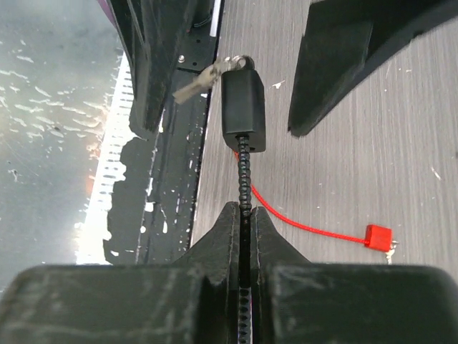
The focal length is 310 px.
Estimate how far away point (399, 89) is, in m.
0.526
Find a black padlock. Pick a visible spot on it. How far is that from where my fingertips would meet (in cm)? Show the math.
Where the fingertips would meet: pixel (247, 208), depth ~ 14.9 cm
Black padlock: pixel (242, 85), depth ~ 13.7 cm
Forward = object depth - fingertip depth = 13.7 - 14.9 = -1.2 cm
Right of the fingertips ~ -0.2 cm
Down from the fingertips ~ -5.6 cm
Distance = sqrt(forward**2 + right**2 + down**2) = sqrt((-1.2)**2 + (-0.2)**2 + (-5.6)**2) = 5.7 cm
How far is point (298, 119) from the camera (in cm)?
18.4
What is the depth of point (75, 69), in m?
0.426
